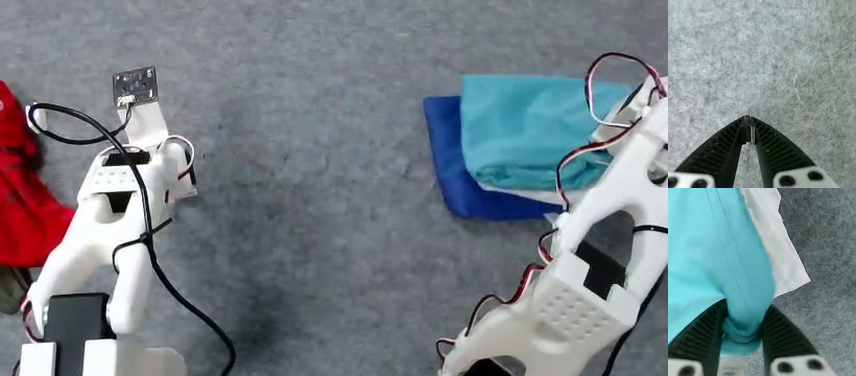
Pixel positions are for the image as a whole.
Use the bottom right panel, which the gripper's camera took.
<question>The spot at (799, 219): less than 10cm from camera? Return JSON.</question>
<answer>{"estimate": false}</answer>
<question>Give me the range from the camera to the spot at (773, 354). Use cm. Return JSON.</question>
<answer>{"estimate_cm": 8.7}</answer>
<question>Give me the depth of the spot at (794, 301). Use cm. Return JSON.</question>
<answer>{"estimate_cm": 21.2}</answer>
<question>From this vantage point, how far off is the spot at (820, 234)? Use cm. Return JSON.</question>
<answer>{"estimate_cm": 19.6}</answer>
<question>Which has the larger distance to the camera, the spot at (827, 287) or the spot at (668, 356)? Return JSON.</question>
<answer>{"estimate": "spot at (827, 287)"}</answer>
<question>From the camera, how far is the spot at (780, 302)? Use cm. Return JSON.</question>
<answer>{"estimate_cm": 21.1}</answer>
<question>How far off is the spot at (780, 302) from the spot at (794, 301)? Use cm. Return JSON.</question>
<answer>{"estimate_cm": 1.6}</answer>
